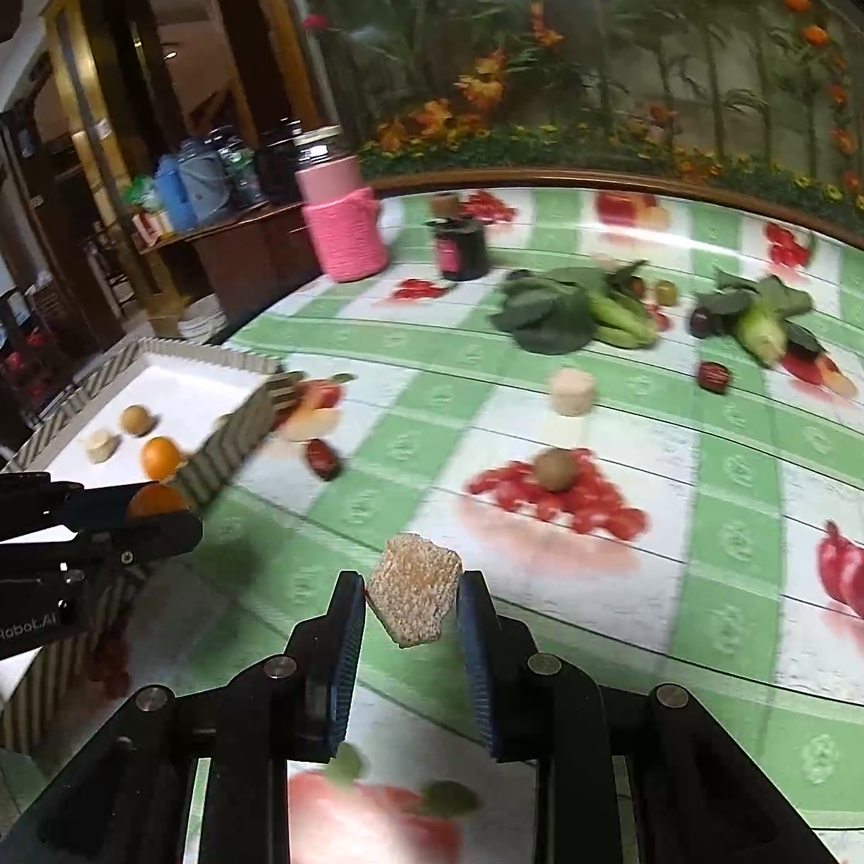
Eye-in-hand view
### A point one quarter of the way from the red date toward the kiwi lies on which side of the red date, left or right?
right

### With only the camera's flash as light, would the kiwi receive more flash light than the grainy tan cube at (414,597)?
no

### If the red date were nudged slightly to the left from the camera's view, would the red date and the kiwi end up further apart or closer together?
further apart

### After trading the spots of the grainy tan cube at (414,597) and the pale block at (573,391), which way would the grainy tan cube at (414,597) have moved in the picture, left or right?
right

